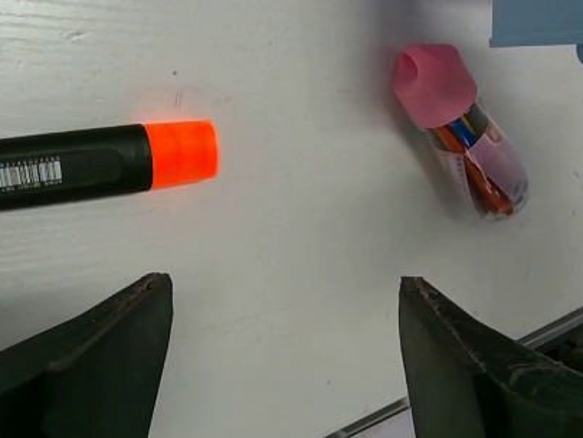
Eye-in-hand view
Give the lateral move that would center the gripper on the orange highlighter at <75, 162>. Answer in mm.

Probably 80 millimeters left.

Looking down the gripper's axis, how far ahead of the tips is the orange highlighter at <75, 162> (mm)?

Estimated 69 millimeters.

